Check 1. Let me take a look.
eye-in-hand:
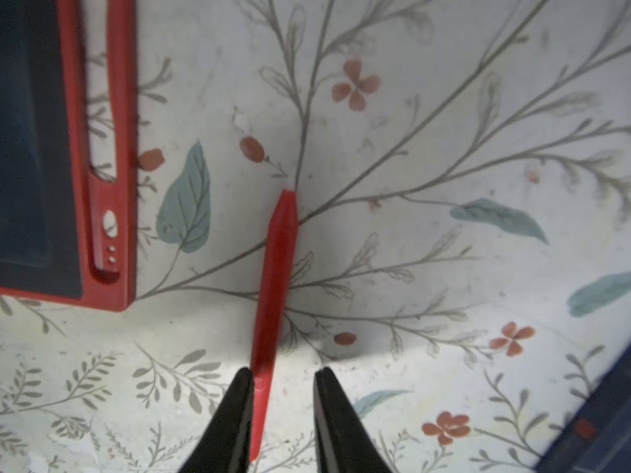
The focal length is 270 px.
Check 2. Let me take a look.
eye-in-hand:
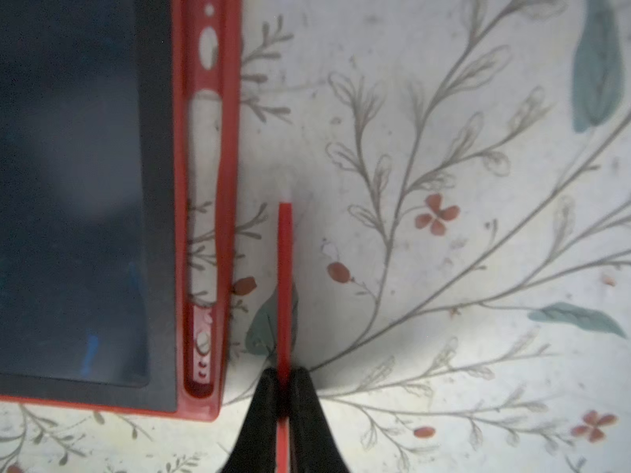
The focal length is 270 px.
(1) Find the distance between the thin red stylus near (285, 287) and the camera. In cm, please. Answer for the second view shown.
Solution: Around 8.3cm.
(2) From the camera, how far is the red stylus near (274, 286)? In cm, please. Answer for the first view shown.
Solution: Around 8.7cm.
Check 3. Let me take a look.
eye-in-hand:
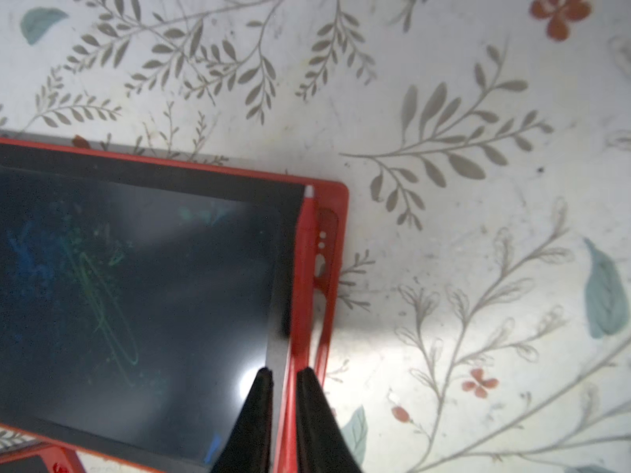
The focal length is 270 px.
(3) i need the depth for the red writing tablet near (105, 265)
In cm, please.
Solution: 10.9cm or so.
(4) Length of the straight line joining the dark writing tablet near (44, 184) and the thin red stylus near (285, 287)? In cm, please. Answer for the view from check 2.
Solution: That's roughly 7.5cm.
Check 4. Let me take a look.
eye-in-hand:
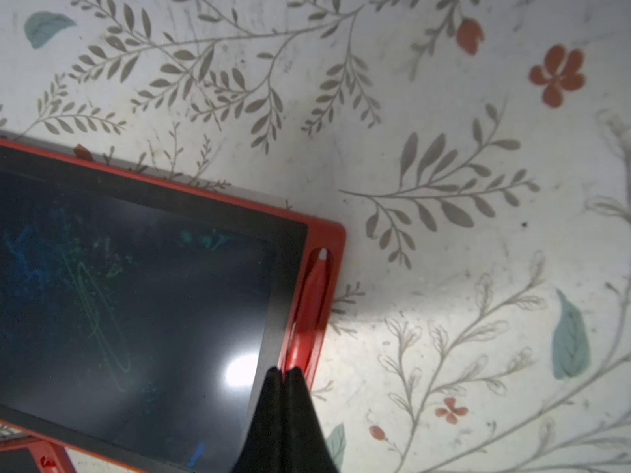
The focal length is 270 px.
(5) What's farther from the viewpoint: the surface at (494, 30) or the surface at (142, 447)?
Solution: The surface at (142, 447) is farther.
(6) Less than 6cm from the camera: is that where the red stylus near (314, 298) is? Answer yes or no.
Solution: No
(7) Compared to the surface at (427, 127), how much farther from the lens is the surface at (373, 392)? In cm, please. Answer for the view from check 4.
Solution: Approximately 2.2cm.
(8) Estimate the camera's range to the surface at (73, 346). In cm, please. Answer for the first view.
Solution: About 9.3cm from the camera.
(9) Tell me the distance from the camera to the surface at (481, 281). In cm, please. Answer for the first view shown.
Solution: Its depth is about 9.9cm.
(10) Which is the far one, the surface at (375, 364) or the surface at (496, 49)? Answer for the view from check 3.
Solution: The surface at (375, 364), by depth.
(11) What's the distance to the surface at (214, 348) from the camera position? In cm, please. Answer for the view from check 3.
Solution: The surface at (214, 348) sits about 11.5cm away.
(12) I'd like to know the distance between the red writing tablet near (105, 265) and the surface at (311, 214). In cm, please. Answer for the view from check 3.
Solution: Close to 9.5cm.
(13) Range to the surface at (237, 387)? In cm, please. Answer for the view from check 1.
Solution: I'd estimate 8.0cm.
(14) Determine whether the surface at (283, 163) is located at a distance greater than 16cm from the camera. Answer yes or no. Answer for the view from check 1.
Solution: No
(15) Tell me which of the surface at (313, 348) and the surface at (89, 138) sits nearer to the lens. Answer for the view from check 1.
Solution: Should be the surface at (89, 138).
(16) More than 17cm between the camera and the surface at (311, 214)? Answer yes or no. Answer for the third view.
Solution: No
